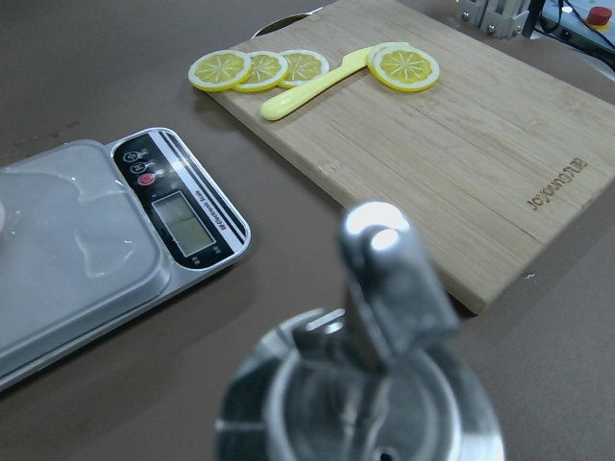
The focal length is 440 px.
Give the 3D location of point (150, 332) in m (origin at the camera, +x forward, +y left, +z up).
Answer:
(0.266, 0.095, -0.062)

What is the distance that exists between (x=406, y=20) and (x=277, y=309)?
34.5 cm

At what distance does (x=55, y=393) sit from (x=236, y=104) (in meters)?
0.249

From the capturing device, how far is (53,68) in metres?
0.441

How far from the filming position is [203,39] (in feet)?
1.545

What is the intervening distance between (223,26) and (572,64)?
35.8cm

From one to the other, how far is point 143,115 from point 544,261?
1.119 ft

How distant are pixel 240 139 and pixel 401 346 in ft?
0.845

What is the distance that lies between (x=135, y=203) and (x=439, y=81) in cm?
27.6

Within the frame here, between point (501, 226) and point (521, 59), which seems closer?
point (501, 226)

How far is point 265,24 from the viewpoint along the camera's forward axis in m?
0.489

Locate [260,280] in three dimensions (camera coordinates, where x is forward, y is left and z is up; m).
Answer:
(0.288, 0.031, -0.034)

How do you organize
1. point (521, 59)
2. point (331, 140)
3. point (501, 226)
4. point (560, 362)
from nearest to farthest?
1. point (560, 362)
2. point (501, 226)
3. point (331, 140)
4. point (521, 59)

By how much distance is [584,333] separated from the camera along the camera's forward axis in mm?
264

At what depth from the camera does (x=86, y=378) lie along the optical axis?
9.84 inches

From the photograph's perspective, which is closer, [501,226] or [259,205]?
[501,226]

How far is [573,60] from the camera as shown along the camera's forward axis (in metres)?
0.428

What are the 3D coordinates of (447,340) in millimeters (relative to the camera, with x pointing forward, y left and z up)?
(260, -81, -65)

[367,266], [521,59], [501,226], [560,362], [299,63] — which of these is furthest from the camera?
[521,59]

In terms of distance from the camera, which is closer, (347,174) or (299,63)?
(347,174)

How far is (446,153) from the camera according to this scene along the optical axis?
0.336 m

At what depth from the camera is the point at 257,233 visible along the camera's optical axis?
0.311 metres

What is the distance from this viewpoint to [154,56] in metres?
0.452
